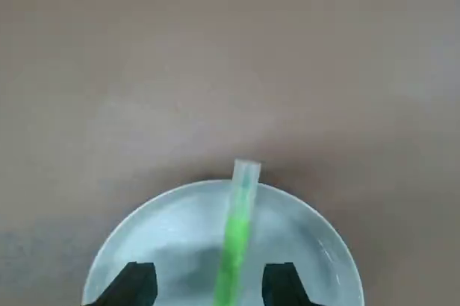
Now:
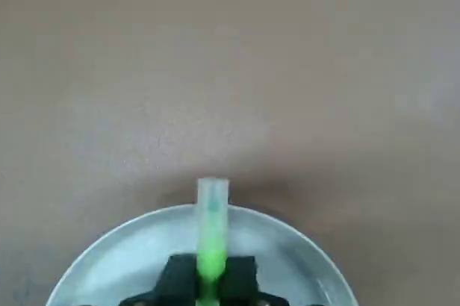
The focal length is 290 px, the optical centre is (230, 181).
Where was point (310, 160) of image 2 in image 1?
[316, 147]
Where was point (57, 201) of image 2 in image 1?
[95, 180]
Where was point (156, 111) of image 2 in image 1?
[182, 102]
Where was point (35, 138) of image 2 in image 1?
[77, 125]
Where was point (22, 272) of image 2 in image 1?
[66, 241]
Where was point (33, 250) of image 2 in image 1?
[76, 222]
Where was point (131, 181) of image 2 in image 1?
[159, 164]
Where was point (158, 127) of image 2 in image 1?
[184, 116]
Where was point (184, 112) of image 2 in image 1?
[206, 103]
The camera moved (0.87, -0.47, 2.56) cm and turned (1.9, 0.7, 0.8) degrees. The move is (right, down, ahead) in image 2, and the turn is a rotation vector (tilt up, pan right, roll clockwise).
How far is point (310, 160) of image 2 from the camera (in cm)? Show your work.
Match in image 1: (316, 147)
Lens distortion: small
Corrected for the turn = (316, 147) rotated by (-1.9, -0.7, -0.8) degrees = (311, 156)
Shift in y = 156 − 160 = -4 px, too small to triangulate
Depth ≈ 17.9 cm
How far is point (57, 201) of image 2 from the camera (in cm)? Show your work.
Match in image 1: (95, 180)
Lens distortion: small
Corrected for the turn = (95, 180) rotated by (-1.9, -0.7, -0.8) degrees = (91, 192)
Shift in x = 91 − 57 = 34 px
Pixels from centre = 91 − 230 = -139 px
Depth = (focal length × move right − pixels from centre × move ahead) / shift = (290 × 0.87 − (-139) × 2.56) / 34 = (252.3 − (-355.84)) / 34 = 608.14 / 34 = 17.9 cm
